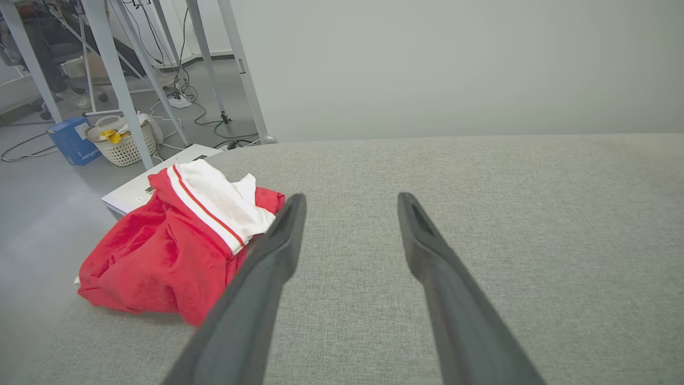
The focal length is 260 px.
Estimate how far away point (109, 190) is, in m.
0.965
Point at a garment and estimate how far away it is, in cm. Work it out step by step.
Location: (171, 246)
Edge pixels: (129, 311), (225, 176)
Size in pixels = √((225 - 129)² + (311 - 176)²) = 166 px
Actual size ≈ 13.8 cm
Distance = focal length × actual size / size in pixels = 260 × 13.8 / 166 = 21.6 cm
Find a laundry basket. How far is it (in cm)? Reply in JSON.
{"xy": [120, 145], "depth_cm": 100.6}
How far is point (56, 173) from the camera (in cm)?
109.2
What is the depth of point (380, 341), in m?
0.186
